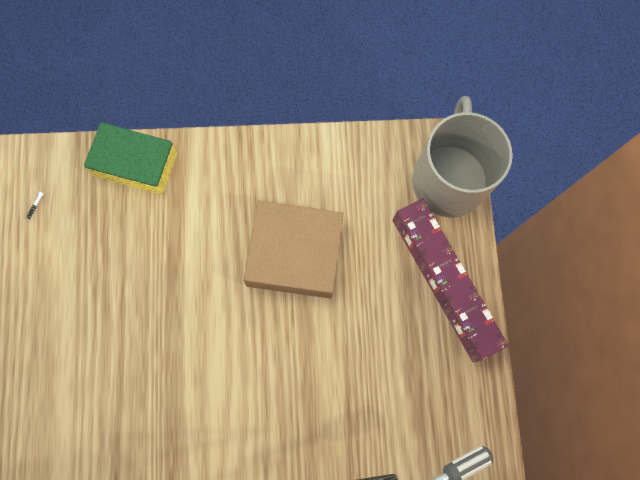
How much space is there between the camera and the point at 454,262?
695mm

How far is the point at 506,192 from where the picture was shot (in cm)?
160.6

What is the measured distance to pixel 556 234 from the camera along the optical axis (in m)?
1.192

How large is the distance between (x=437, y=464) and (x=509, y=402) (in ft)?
0.349

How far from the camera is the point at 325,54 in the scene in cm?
168.6

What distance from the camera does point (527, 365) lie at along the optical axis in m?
1.376

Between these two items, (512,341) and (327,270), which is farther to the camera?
(512,341)

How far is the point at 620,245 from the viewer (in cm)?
96.0

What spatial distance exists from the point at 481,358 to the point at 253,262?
0.267 metres

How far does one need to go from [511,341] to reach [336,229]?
3.018 ft

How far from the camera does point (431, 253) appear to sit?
2.287 feet

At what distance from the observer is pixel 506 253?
58.24 inches

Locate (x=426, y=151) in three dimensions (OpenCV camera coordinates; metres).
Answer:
(0.114, -0.095, 0.673)

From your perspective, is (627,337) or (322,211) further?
(627,337)

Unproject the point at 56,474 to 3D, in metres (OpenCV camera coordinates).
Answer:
(-0.281, 0.250, 0.669)

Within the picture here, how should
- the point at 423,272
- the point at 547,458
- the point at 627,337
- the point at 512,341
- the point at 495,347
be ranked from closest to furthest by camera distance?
the point at 495,347 → the point at 423,272 → the point at 627,337 → the point at 547,458 → the point at 512,341

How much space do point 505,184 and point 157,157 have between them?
1112 mm
